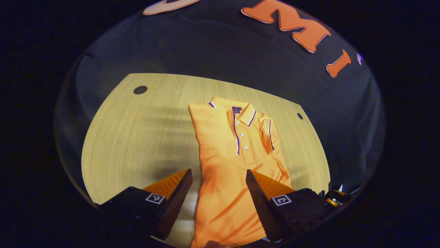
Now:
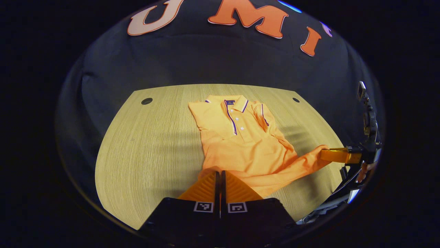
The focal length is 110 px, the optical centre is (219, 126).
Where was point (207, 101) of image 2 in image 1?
[211, 104]
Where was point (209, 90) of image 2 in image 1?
[215, 88]
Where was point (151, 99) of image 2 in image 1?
[146, 88]
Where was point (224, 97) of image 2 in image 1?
[232, 103]
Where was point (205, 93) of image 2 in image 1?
[210, 91]
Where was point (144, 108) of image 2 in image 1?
[136, 99]
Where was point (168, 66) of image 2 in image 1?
[175, 51]
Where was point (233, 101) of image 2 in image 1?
[240, 109]
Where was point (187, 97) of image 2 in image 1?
[188, 93]
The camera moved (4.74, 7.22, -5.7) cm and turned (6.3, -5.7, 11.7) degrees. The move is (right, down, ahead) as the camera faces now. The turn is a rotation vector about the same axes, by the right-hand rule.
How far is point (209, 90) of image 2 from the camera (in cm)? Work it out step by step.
Same point in image 1: (215, 88)
Lens distortion: too large to triangulate
Depth: about 51.4 cm
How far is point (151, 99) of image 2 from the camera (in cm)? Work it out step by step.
Same point in image 1: (146, 88)
Lens distortion: too large to triangulate
Depth: about 42.5 cm
